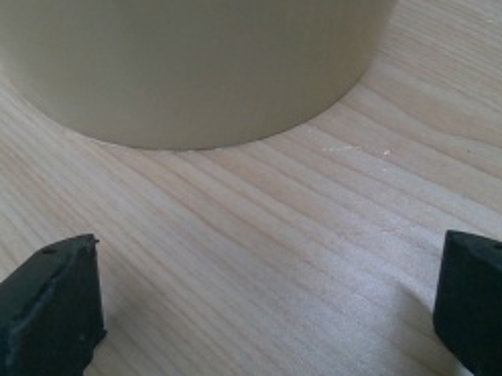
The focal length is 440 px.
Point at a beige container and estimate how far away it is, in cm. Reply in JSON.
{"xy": [167, 66], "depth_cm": 9.9}
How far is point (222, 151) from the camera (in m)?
0.126
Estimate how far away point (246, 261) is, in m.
0.109
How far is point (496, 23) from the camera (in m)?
0.153
